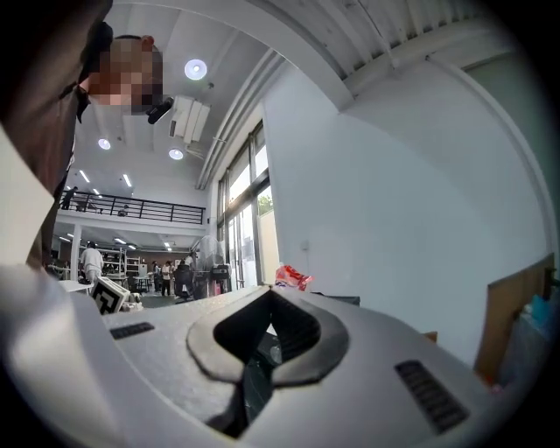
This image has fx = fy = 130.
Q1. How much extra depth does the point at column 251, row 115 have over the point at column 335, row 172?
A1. Approx. 1.73 metres

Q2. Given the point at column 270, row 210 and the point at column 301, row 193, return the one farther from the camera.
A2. The point at column 270, row 210

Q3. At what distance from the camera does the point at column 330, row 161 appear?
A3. Approx. 1.10 metres

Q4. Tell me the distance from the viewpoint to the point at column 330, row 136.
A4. Approx. 1.10 metres

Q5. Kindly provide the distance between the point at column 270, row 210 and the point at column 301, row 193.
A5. Approx. 1.04 metres

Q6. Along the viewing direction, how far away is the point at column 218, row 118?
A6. Approx. 3.42 metres

